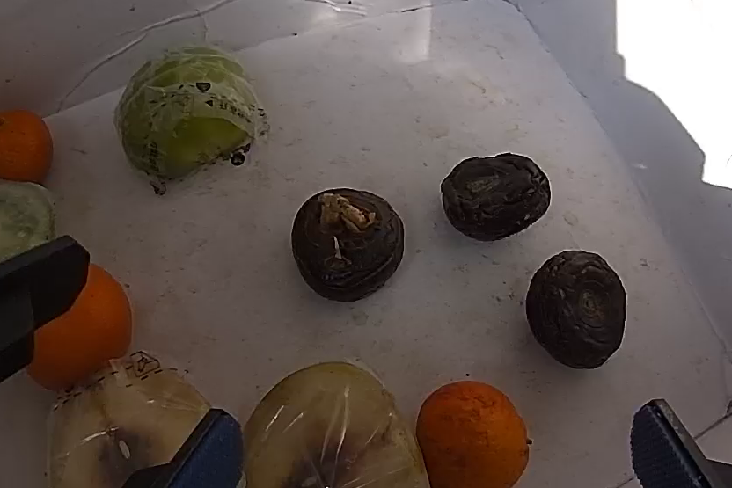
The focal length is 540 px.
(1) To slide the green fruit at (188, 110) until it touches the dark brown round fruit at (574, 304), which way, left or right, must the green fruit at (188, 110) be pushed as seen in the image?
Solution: right
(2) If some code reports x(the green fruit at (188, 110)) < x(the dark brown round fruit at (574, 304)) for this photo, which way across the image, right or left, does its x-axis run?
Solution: right
